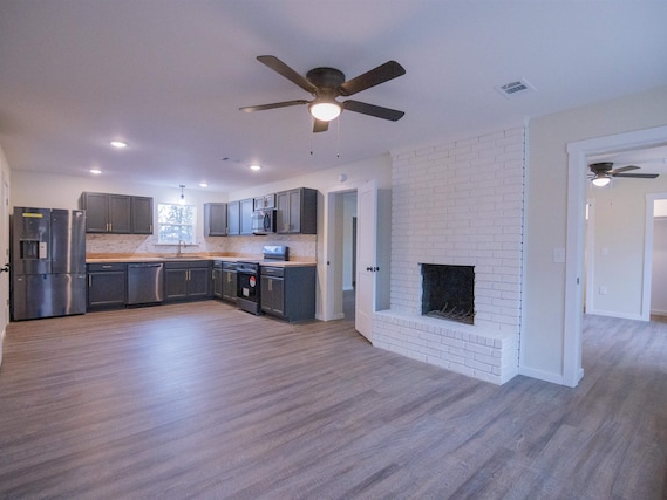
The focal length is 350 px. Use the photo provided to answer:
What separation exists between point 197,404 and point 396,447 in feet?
4.91

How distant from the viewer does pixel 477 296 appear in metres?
3.61

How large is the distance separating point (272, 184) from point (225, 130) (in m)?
2.98

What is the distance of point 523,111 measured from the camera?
3.09m

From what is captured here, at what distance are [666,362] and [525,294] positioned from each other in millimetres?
1857

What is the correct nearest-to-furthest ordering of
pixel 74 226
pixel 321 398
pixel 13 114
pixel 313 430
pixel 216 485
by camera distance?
pixel 216 485
pixel 313 430
pixel 321 398
pixel 13 114
pixel 74 226

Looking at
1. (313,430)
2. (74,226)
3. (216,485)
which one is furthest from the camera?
(74,226)

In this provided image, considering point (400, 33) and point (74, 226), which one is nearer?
point (400, 33)

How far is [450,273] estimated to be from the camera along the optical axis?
13.6ft

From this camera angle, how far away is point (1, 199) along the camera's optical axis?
14.7 ft

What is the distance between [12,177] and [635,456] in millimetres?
8413

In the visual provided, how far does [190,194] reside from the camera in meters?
7.68

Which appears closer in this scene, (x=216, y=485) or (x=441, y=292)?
(x=216, y=485)

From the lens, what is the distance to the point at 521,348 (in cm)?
332

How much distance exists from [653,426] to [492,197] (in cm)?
216

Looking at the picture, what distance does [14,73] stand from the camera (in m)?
2.48

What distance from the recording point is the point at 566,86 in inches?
102

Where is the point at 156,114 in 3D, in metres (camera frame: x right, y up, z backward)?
(-1.64, 1.26, -3.21)

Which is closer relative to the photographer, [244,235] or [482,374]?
[482,374]

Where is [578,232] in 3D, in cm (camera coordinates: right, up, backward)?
(214, 15, -300)

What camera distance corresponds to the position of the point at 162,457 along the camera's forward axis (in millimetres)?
1964

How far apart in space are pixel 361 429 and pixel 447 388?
1038 mm

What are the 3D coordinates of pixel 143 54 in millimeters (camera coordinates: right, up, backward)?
(-1218, 1256, -2222)
